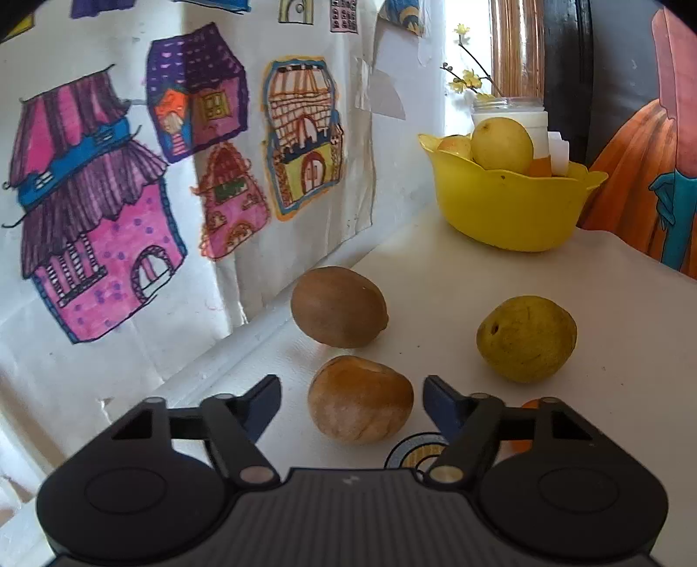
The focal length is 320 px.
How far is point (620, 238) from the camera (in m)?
0.510
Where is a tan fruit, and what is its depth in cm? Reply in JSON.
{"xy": [502, 144], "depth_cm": 22.2}
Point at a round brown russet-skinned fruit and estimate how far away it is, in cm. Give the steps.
Position in the image: (337, 305)
Edge pixels: (295, 288), (384, 328)
Size in pixels = √((384 - 295)² + (328 - 288)²) = 98 px
Physical size ≈ 6.3 cm
Distance from the camera = focal length · physical size / size in pixels = 320 · 6.3 / 98 = 20.6 cm
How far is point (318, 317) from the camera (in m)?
0.196
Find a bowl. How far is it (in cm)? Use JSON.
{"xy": [502, 209], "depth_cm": 26.8}
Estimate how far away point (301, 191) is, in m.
0.202
